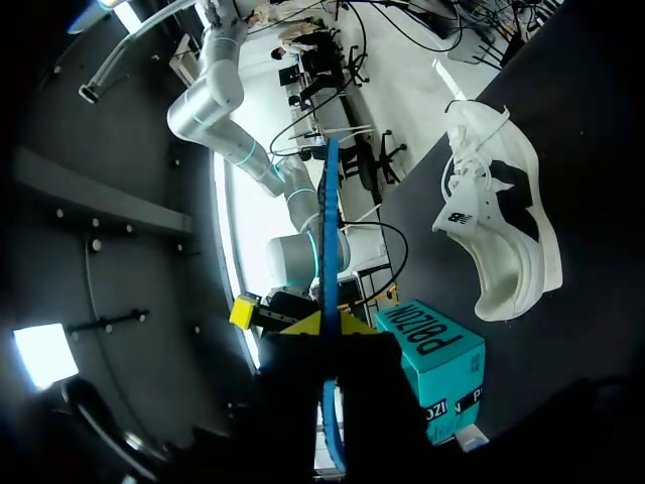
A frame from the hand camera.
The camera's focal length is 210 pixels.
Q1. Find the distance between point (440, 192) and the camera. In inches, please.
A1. 16.0

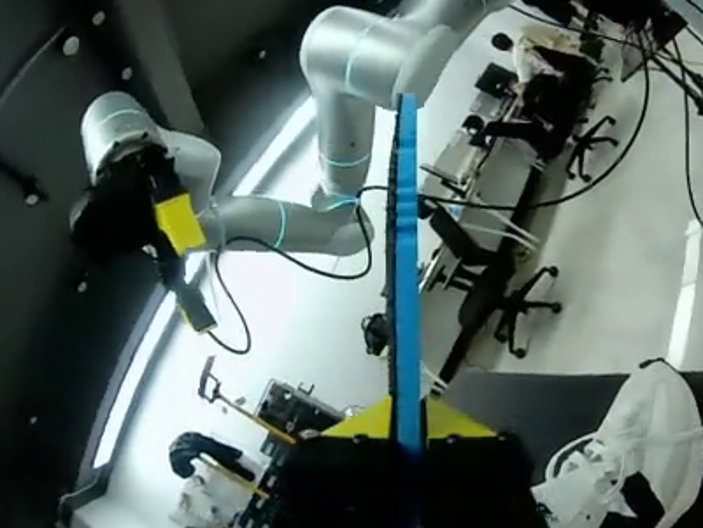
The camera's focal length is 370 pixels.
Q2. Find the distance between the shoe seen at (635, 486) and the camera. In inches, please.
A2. 7.0

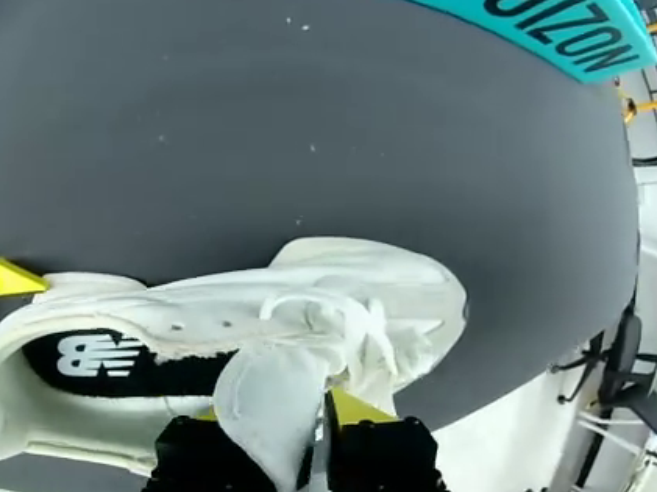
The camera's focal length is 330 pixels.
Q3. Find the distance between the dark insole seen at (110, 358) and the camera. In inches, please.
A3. 5.5

